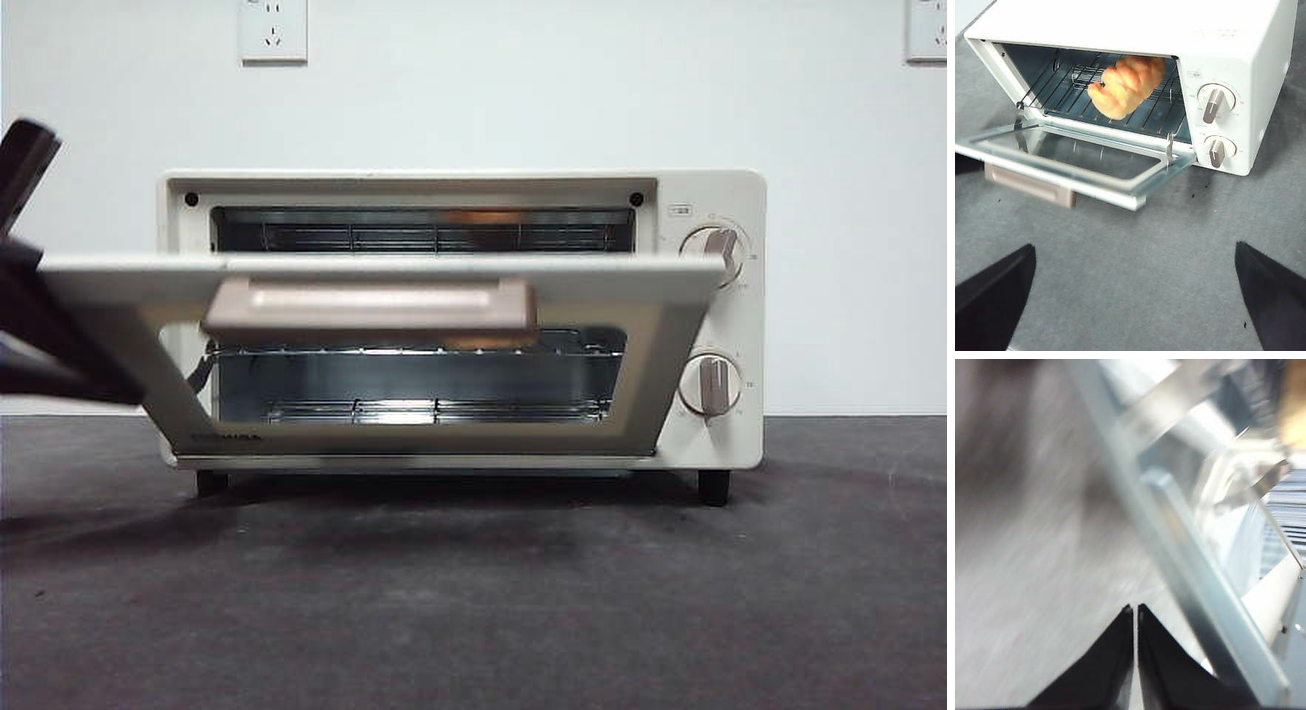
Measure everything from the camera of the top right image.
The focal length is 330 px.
### Verify: TCP axis passes within 5 centimeters of the oven located at (1238, 44). (Y/N)
N

### the bread located at (1125, 83) less than 70 centimeters from the end effector fingertips
(Y/N)
Y

### How far ahead of the fingertips, along the approach axis, is the oven located at (1238, 44) in cm?
19.4 centimeters

